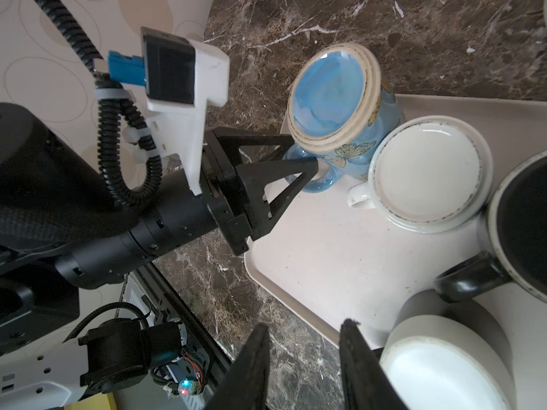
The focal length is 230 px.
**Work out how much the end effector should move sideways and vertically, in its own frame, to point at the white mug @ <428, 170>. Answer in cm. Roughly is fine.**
right 9 cm and up 3 cm

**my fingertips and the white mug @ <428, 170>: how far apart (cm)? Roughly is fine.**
~13 cm

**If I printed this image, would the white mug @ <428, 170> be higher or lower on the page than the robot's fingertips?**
higher

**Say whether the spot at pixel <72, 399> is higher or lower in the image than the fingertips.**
lower

